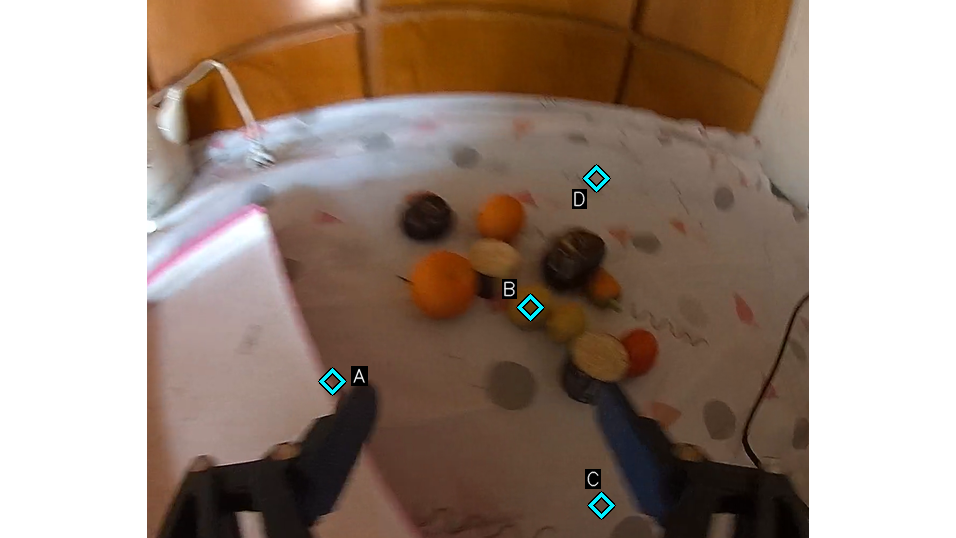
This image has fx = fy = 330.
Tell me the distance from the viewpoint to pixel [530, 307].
19.7 cm
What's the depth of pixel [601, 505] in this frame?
12.7 cm
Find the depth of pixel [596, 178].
34.0 cm
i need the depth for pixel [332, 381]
16.8 cm
